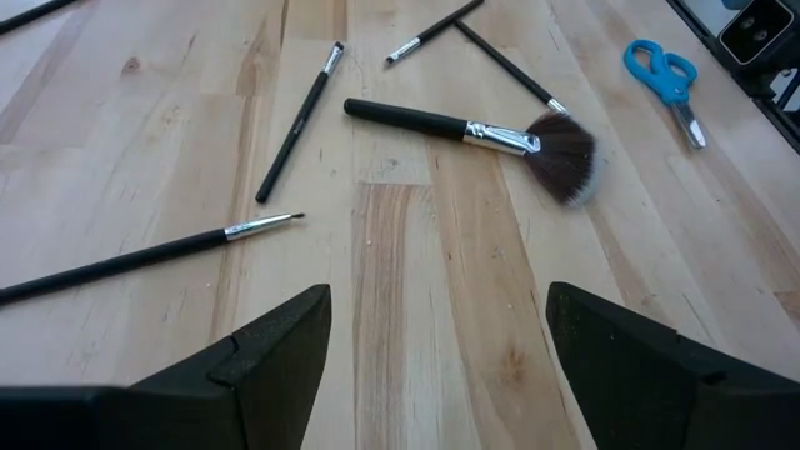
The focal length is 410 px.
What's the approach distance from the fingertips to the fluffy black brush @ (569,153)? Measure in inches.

5.1

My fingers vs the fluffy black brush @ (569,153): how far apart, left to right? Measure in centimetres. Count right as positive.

+8.2

